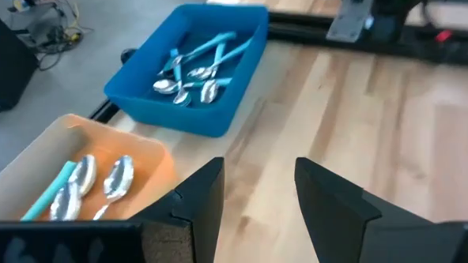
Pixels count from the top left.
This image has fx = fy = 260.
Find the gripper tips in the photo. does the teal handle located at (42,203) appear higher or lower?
Lower.

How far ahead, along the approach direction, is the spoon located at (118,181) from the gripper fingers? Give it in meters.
0.180 m.

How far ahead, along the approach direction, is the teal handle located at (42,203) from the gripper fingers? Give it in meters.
0.176 m.

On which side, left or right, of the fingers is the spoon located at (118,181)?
Left.

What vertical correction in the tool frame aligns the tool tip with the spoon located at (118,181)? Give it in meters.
0.123 m down.

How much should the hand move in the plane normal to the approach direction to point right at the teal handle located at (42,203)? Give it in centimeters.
26.3 cm to the left, 15.4 cm down.

